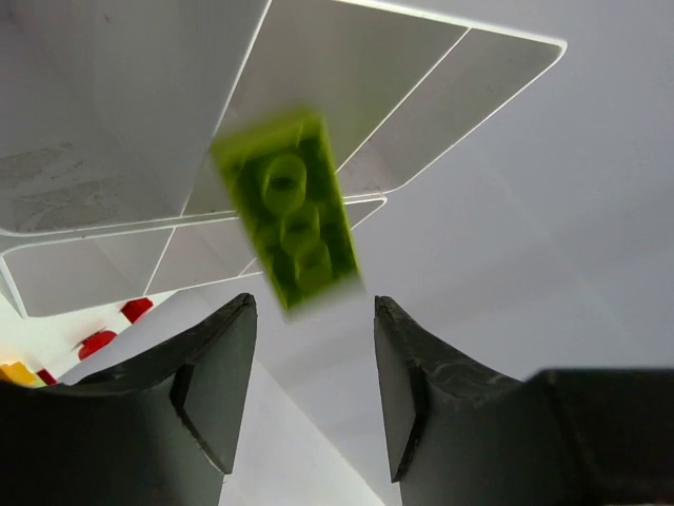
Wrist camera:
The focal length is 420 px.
### Find the distance between the point at (365, 40) and the camera.
Approx. 119 millimeters.

### how much farther is the point at (620, 103) compared to the point at (20, 268)
Approx. 182 millimeters.

### Looking at this photo, would you say the point at (266, 403) is nearer to the camera than the point at (396, 128)? (Y/N)
N.

### Where along the depth axis is the point at (427, 132), counting from the camera?
Approx. 175 millimeters.

### In this picture, how far from the camera is the point at (671, 237)?
Approx. 412 millimeters.

### If you stretched a string from the point at (266, 403) straight to the point at (365, 40), how long would it be?
Approx. 1069 millimeters.

